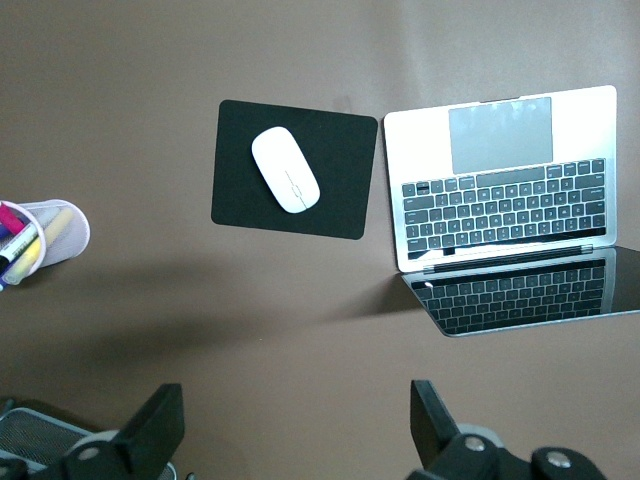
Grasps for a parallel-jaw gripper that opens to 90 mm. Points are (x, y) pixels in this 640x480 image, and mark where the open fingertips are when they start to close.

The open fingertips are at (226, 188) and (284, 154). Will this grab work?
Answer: No

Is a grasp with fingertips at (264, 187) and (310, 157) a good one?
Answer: Yes

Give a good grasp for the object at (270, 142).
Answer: [[260, 184], [312, 156]]

